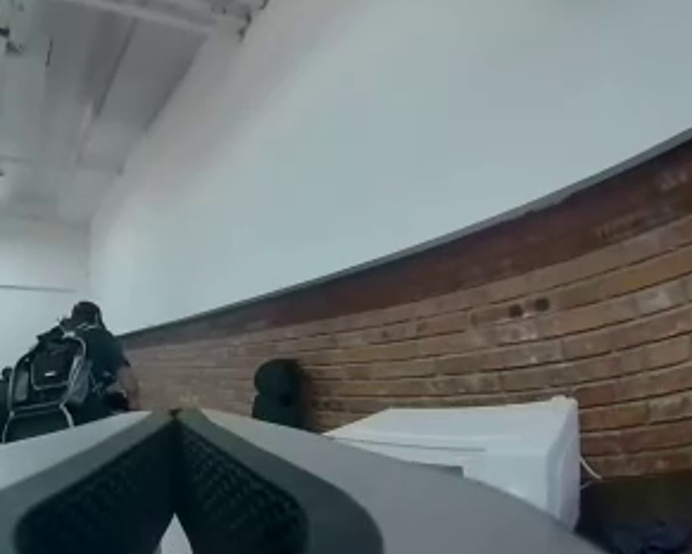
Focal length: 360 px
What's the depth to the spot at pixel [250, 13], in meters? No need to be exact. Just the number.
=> 1.55
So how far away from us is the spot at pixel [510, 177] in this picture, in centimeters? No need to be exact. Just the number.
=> 90
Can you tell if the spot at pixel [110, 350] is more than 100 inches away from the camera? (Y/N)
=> N
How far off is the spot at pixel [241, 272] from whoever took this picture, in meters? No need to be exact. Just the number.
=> 1.58
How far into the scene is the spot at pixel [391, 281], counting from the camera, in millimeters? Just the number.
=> 1276
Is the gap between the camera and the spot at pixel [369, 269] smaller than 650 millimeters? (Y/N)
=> N
